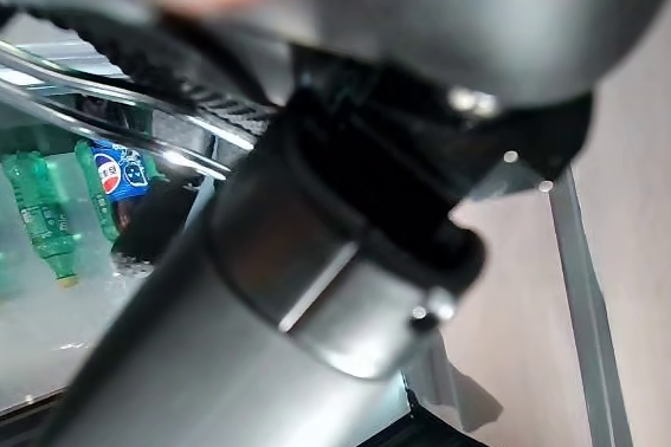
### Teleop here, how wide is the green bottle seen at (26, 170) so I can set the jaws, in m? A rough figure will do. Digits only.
0.07

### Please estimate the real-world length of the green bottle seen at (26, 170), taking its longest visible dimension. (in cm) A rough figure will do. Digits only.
23

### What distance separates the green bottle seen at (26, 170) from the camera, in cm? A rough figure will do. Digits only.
56

